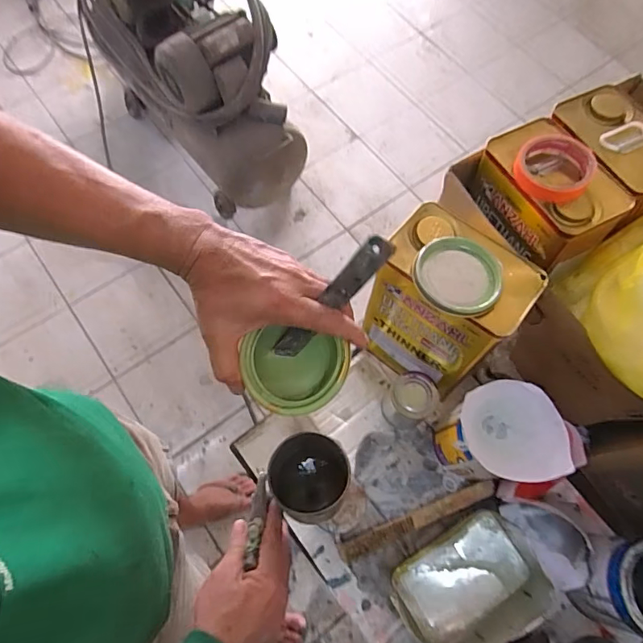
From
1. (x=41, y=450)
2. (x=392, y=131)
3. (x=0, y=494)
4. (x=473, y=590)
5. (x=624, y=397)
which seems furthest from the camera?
(x=392, y=131)

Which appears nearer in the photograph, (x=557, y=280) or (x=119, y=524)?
(x=119, y=524)

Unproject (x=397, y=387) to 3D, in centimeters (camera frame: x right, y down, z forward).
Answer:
(10.5, 9.2, 63.5)

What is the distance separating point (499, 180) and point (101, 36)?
1.549 meters

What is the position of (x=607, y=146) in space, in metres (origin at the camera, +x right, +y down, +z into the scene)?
(0.357, -0.219, 0.576)

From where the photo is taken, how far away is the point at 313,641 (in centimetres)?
118.1

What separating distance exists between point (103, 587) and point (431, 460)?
0.478m

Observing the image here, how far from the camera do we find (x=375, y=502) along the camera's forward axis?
0.637 metres

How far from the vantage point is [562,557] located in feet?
1.970

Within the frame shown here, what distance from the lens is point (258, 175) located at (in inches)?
54.35

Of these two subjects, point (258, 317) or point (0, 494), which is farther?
point (258, 317)

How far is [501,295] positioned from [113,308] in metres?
1.328

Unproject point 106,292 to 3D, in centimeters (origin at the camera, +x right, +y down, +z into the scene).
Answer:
(-71.2, -9.8, 153.1)

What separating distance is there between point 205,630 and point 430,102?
6.470 feet

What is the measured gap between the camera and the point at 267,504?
490 mm

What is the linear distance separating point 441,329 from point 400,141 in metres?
1.480

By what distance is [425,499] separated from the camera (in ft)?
2.110

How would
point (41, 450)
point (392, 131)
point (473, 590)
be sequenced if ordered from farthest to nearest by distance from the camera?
point (392, 131) > point (473, 590) > point (41, 450)

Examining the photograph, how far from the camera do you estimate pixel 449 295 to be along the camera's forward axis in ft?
1.583

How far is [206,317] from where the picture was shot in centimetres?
38.1

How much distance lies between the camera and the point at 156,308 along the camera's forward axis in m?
1.490

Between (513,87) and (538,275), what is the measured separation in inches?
73.98
